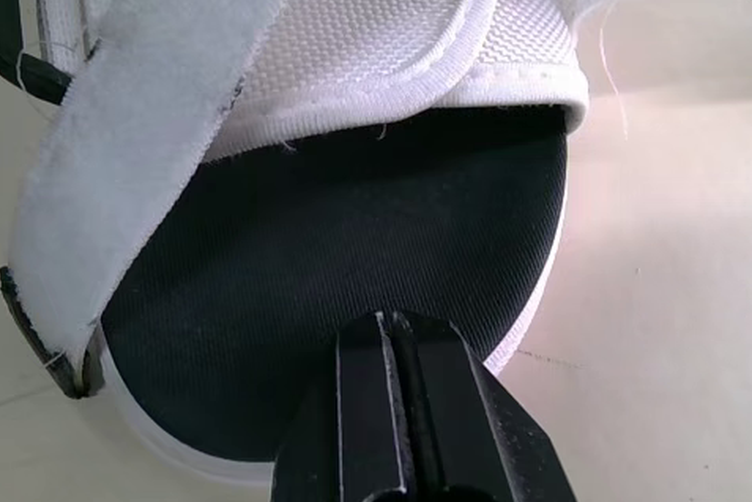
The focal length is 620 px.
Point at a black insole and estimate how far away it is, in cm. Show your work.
Location: (428, 213)
Edge pixels: (118, 370), (565, 152)
Apparent span = sqrt((565 - 118)^2 + (370 - 152)^2) = 497 px
Actual span ≈ 9.3 cm
Depth = focal length * actual span / apparent span = 620 * 9.3 / 497 = 11.6 cm
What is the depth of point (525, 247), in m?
0.114
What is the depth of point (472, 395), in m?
0.068
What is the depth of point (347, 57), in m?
0.097
